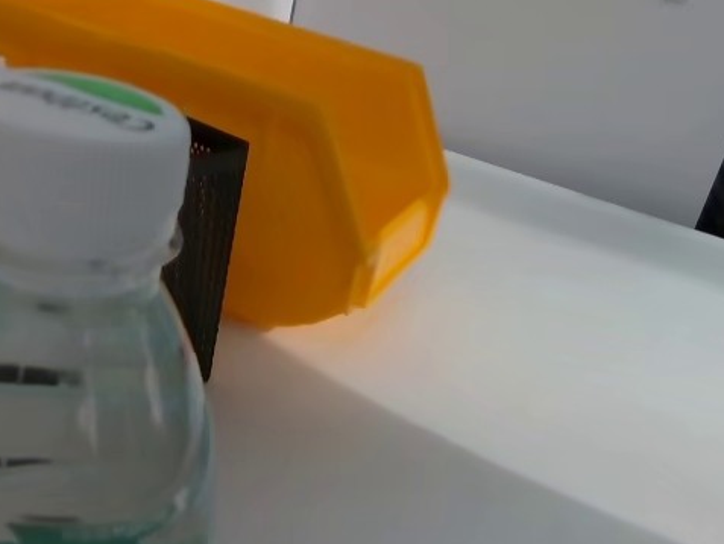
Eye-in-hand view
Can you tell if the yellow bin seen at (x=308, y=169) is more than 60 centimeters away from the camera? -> no
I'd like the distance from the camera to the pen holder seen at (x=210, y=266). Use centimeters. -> roughly 37 centimeters
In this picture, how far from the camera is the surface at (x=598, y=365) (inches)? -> roughly 20 inches
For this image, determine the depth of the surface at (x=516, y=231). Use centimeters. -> roughly 67 centimeters
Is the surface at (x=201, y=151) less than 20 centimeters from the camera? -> no
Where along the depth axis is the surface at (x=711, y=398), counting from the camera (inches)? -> roughly 20 inches
